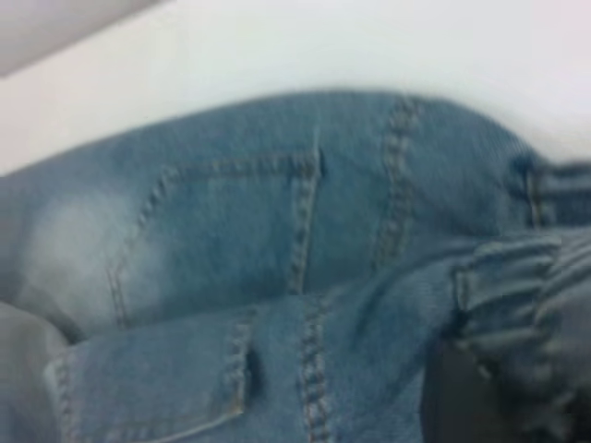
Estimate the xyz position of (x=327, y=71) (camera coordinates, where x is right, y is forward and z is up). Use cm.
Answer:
(1.8, 26.7, 7.4)

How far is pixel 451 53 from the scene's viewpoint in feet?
0.75

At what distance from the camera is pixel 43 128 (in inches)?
17.06

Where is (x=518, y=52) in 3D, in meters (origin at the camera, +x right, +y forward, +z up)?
(0.085, 0.211, 0.066)

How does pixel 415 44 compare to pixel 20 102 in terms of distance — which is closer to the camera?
pixel 415 44

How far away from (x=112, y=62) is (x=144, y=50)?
36 millimetres

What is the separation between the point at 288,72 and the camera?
0.28 m

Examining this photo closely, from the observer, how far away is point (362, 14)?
260 mm

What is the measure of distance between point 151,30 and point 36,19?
130 mm

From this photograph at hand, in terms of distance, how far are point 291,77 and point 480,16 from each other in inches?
3.73

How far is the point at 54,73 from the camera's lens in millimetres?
441

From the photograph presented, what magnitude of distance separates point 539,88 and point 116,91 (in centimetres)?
27.5

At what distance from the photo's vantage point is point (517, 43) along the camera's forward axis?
0.21m

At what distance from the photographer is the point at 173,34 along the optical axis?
35.0cm

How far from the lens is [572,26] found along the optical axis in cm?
20.0

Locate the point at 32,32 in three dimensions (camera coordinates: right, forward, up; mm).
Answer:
(-203, 446, 154)

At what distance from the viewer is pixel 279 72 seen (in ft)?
0.94

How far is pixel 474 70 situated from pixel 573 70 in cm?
3.7
